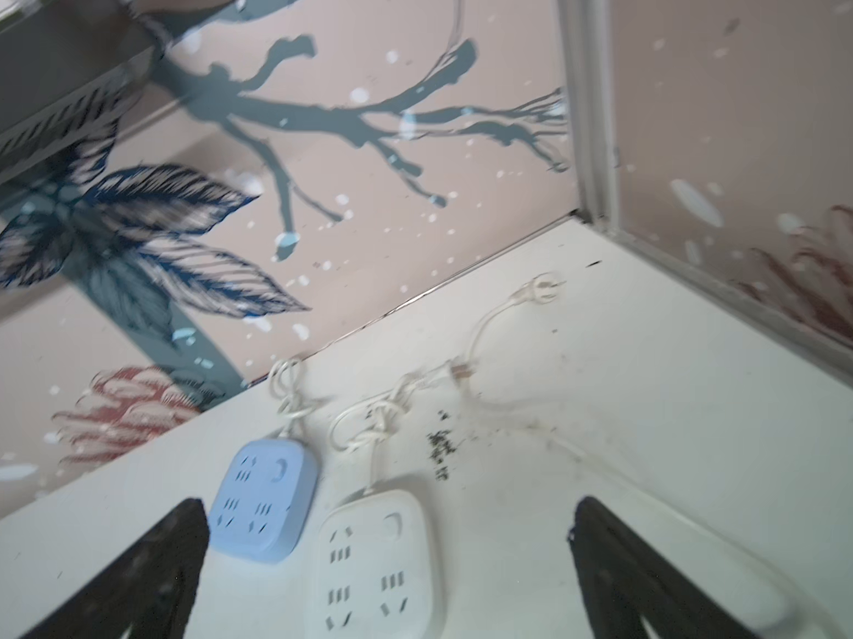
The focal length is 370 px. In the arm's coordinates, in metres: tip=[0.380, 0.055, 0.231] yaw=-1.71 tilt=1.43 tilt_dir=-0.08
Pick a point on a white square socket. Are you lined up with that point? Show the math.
White square socket: at (378, 569)
Going straight down, the gripper lands: below the image
Offset right in the image ≈ -0.089 m
Offset up in the image ≈ 0.066 m
Image right, in the arm's axes = (cos(yaw), sin(yaw)) = (cos(-1.71), sin(-1.71)) = (-0.139, -0.990)
Image up, in the arm's axes = (-sin(yaw), cos(yaw)) = (0.990, -0.139)
Move = offset right · image right + offset up · image up = -0.089 · (-0.139, -0.990) + 0.066 · (0.990, -0.139) = (0.078, 0.079) m
Target = tip + move = (0.380, 0.055) + (0.078, 0.079) = (0.458, 0.134) m
Distance to move = √(0.078² + 0.079²) = 0.111 m
Lined up (within 0.02 m)? 0.111 ≥ 0.02, so no
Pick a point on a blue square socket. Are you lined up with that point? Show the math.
Blue square socket: at (263, 505)
Going straight down, the gripper lands: below the image
Offset right in the image ≈ -0.204 m
Offset up in the image ≈ 0.131 m
Image right, in the arm's axes = (cos(yaw), sin(yaw)) = (cos(-1.71), sin(-1.71)) = (-0.139, -0.990)
Image up, in the arm's axes = (-sin(yaw), cos(yaw)) = (0.990, -0.139)
Move = offset right · image right + offset up · image up = -0.204 · (-0.139, -0.990) + 0.131 · (0.990, -0.139) = (0.158, 0.184) m
Target = tip + move = (0.380, 0.055) + (0.158, 0.184) = (0.538, 0.239) m
Distance to move = √(0.158² + 0.184²) = 0.243 m
Lined up (within 0.02 m)? 0.243 ≥ 0.02, so no
